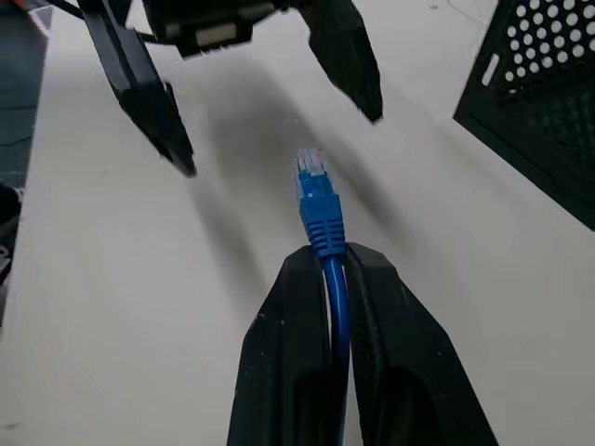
What's the camera depth reading for the surface at [112, 70]?

About 4.9 in.

quick check: the surface at [516, 199] or the surface at [204, 43] closer to cam?

The surface at [204, 43].

Looking at this photo, is the surface at [360, 318] or the surface at [378, 98] farther from where the picture was taken?

The surface at [378, 98].

Does the surface at [261, 255] appear closer to the camera than the surface at [351, 342] in this picture? (yes/no)

No.

Measure the straight-line distance from the surface at [112, 70] to the surface at [261, 255].

About 4.1 in.

